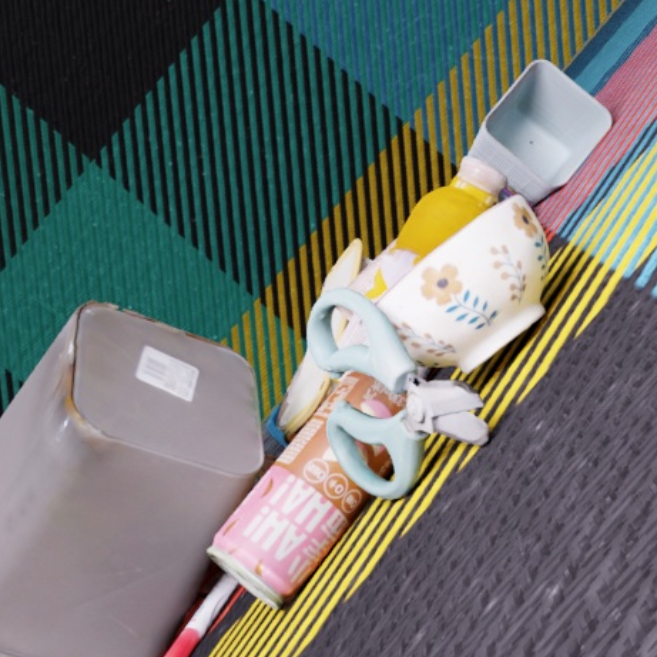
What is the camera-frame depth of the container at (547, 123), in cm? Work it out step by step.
Opposite edges: (585, 90), (507, 186)
Real size across the view ~ 11.2 cm
Size in pixels = sqrt((585 - 507)**2 + (186 - 90)**2) = 124 px
Focal length ~ 1310 px
Depth = focal length * real size / size in pixels = 1310 * 11.2 / 124 = 118.3 cm
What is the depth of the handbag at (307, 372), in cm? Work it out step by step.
Opposite edges: (360, 239), (289, 440)
Real size across the view ~ 18.7 cm
Size in pixels = sqrt((360 - 289)**2 + (440 - 239)**2) = 213 px
Depth = focal length * real size / size in pixels = 1310 * 18.7 / 213 = 115.0 cm
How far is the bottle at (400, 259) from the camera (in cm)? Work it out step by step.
Opposite edges: (492, 168), (332, 334)
Real size across the view ~ 16.6 cm
Size in pixels = sqrt((492 - 332)**2 + (334 - 168)**2) = 231 px
Depth = focal length * real size / size in pixels = 1310 * 16.6 / 231 = 94.1 cm
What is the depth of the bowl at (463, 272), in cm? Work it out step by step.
Opposite edges: (404, 344), (545, 238)
Real size across the view ~ 9.7 cm
Size in pixels = sqrt((545 - 404)**2 + (344 - 238)**2) = 176 px
Depth = focal length * real size / size in pixels = 1310 * 9.7 / 176 = 72.2 cm
